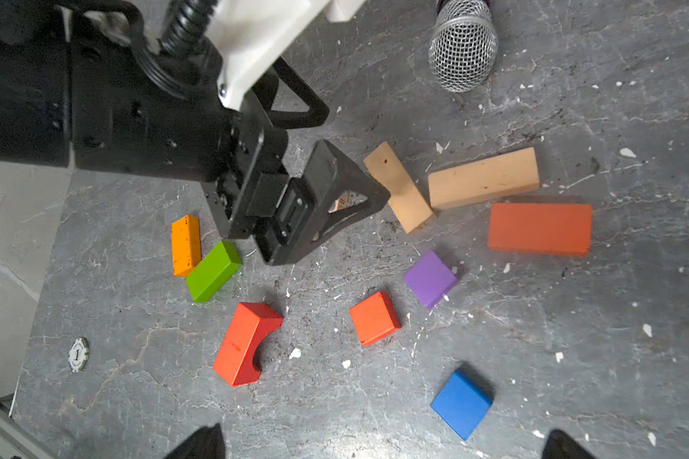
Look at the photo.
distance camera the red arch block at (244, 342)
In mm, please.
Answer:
279 mm
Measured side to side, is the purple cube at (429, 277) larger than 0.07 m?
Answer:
nope
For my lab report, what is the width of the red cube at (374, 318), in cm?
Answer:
3.5 cm
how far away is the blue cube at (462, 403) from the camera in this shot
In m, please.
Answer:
0.216 m
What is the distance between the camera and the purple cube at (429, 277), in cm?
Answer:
23.8 cm
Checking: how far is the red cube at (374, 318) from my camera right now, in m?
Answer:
0.251 m
